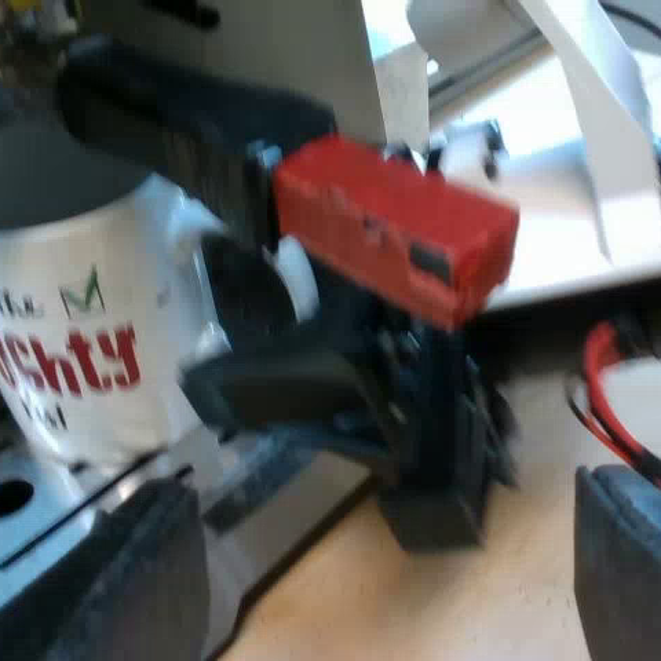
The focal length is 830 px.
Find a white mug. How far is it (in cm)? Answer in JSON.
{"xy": [66, 247], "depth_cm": 24.0}
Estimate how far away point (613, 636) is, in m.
0.105
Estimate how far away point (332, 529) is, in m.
0.339
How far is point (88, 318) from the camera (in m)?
0.257
